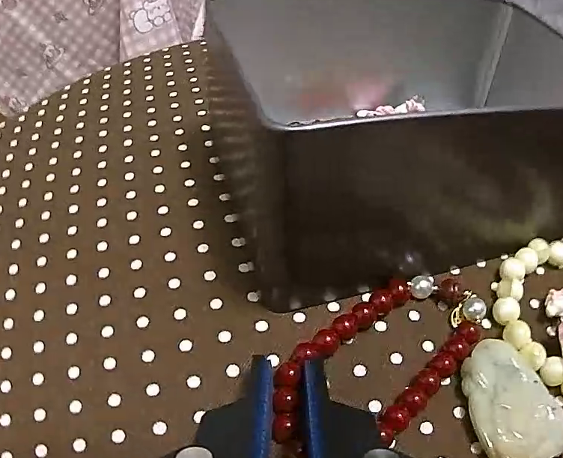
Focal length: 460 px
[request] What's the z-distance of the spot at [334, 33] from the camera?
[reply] 17.9 cm
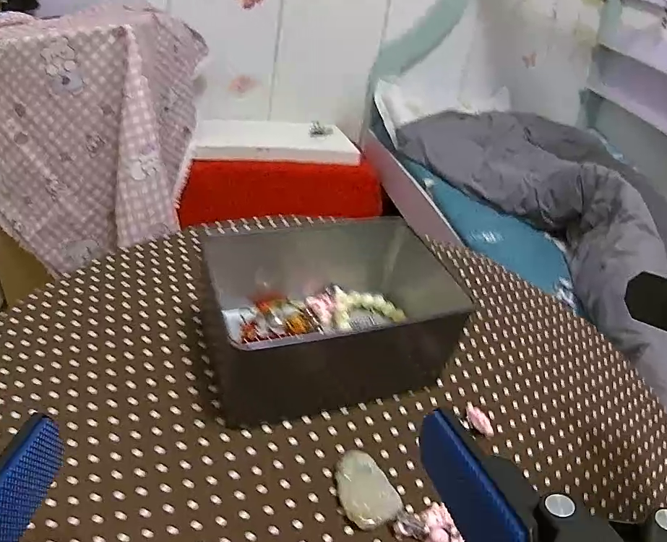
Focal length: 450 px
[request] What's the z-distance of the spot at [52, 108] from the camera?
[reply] 74.9 cm
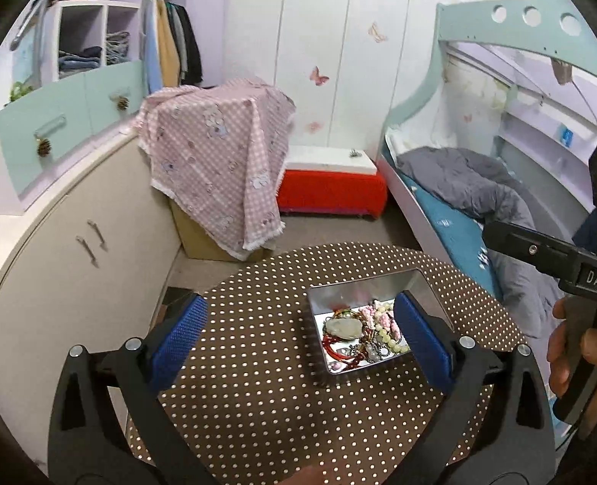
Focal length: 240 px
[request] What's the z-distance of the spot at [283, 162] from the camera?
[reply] 128.3 cm
